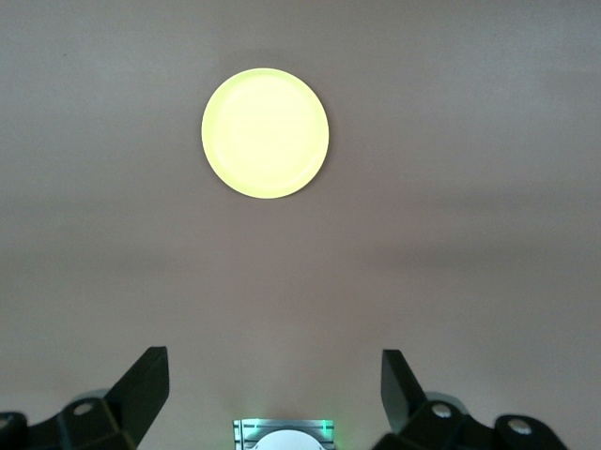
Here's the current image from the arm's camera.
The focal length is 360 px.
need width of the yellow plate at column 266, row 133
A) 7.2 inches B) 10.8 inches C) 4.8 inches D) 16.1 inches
A) 7.2 inches
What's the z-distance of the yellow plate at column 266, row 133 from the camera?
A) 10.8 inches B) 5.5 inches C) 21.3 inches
C) 21.3 inches
